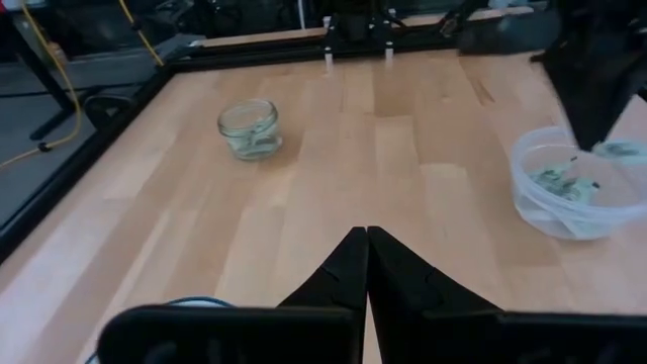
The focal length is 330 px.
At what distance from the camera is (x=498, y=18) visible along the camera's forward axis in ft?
0.603

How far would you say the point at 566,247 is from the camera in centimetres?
26.7

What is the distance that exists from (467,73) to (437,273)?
50.6cm

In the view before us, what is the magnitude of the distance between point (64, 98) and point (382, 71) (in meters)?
3.068

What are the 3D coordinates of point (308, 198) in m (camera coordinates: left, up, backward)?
(0.019, -0.014, -0.344)

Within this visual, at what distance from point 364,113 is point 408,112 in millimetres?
60

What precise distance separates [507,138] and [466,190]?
4.16 inches

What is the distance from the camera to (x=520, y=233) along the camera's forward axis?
0.926ft

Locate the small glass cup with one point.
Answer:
(249, 128)

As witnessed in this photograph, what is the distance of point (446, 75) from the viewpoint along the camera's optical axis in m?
0.501

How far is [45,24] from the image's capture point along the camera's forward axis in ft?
6.181

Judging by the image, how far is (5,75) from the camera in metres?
3.230

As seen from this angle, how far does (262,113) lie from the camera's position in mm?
393

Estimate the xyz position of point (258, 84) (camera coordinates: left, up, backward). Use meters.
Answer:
(0.117, 0.173, -0.559)

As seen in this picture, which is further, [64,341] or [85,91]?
[85,91]

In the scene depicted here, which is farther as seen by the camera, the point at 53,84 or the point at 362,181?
the point at 53,84

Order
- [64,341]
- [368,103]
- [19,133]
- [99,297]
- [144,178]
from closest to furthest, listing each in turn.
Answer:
[64,341] → [99,297] → [144,178] → [368,103] → [19,133]

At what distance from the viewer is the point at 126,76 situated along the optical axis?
9.637 ft
